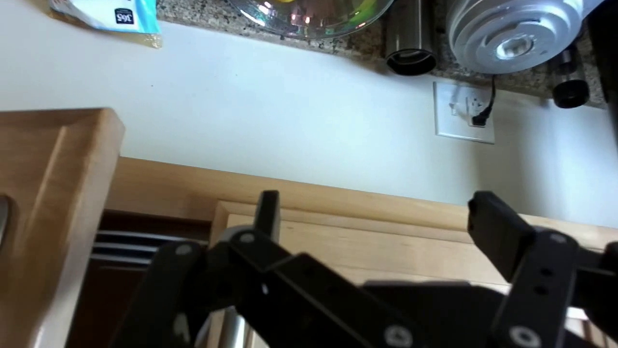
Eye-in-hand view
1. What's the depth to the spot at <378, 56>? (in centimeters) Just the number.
72.1
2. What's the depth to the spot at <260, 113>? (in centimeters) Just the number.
66.8
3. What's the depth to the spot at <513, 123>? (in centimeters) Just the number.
74.9
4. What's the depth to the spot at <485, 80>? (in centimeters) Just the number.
74.0
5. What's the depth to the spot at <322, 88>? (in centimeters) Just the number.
70.0
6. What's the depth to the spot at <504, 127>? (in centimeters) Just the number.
74.3
